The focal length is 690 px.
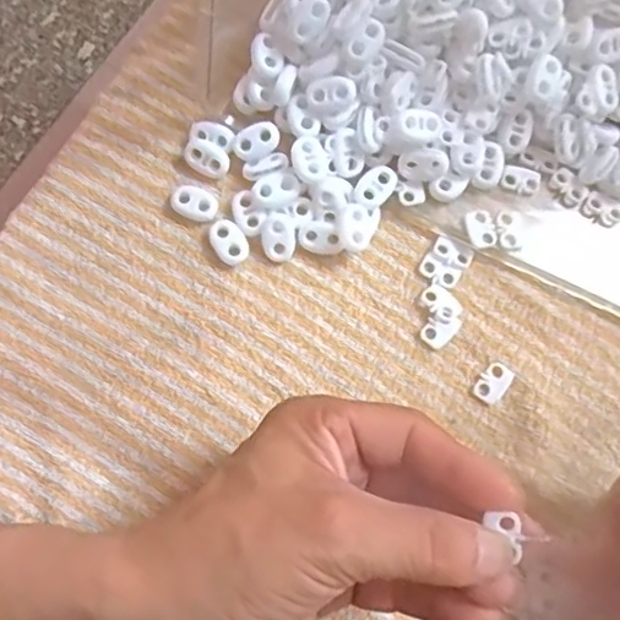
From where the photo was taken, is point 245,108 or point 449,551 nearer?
point 449,551

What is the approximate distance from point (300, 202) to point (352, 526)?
0.164 metres

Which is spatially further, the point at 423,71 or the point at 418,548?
the point at 423,71

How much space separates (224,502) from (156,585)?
0.104ft

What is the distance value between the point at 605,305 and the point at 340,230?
0.128 m

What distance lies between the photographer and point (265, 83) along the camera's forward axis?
31.9cm

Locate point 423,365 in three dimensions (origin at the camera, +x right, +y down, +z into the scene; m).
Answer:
(0.052, 0.025, 0.321)

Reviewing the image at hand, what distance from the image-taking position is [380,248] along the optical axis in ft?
1.083

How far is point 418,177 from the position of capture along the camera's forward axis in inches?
12.75

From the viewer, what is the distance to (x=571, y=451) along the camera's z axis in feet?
1.047

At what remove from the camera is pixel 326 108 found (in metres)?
0.317

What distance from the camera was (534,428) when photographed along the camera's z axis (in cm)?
31.6

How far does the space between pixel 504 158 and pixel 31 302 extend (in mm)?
231

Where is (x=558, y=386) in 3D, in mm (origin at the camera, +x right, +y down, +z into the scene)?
(113, 35, 324)

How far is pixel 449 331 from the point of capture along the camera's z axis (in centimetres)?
32.2

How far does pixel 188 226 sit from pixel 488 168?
0.470ft

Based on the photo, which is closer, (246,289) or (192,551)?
(192,551)

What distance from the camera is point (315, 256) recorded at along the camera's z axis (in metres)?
0.324

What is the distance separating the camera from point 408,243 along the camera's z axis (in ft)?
1.089

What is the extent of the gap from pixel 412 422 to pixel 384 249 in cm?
10.7

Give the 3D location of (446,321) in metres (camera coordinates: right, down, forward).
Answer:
(0.062, 0.005, 0.322)
